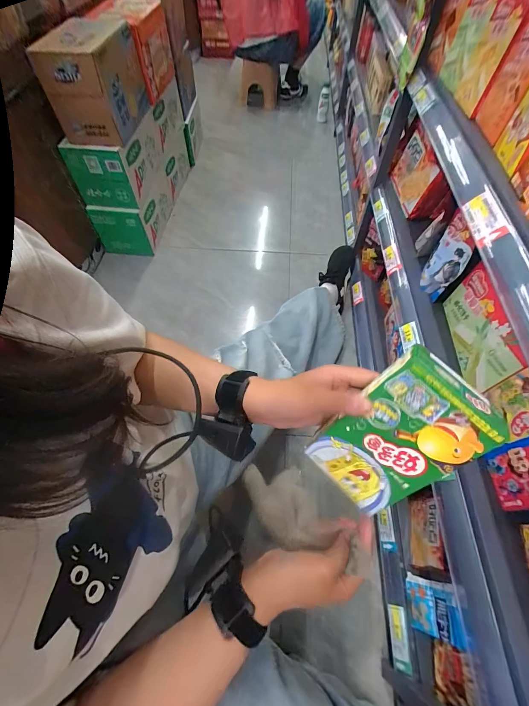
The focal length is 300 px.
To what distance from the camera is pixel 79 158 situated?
105.2 cm

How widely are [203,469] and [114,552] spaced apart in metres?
0.266

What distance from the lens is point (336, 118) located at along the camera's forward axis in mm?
1770

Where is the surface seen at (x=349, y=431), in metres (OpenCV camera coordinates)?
(0.080, 0.074, 0.287)

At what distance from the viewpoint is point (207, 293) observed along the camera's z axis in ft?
4.177

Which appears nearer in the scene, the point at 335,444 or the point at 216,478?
the point at 335,444

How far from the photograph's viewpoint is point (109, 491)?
0.891 feet

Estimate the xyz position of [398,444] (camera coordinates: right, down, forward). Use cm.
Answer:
(11.8, 8.0, 26.7)

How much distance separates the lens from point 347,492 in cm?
31.0

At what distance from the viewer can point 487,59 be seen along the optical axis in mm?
510

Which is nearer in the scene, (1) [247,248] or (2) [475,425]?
(2) [475,425]

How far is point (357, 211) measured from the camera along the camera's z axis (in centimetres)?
120.4

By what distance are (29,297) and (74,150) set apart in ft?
3.719

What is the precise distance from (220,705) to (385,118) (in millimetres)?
1334

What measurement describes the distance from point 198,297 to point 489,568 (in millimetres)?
1138

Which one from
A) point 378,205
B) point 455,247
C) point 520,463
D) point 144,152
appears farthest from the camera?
point 144,152

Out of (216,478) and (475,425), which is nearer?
(475,425)

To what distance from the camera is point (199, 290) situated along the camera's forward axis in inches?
50.37

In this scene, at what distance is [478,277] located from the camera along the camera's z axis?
0.570 meters

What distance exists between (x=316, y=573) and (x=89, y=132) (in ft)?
4.300

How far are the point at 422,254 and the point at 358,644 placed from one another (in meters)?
0.922

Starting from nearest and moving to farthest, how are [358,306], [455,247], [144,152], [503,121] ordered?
[503,121], [455,247], [358,306], [144,152]

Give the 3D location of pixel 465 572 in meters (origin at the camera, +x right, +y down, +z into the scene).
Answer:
(0.337, 0.367, 0.511)
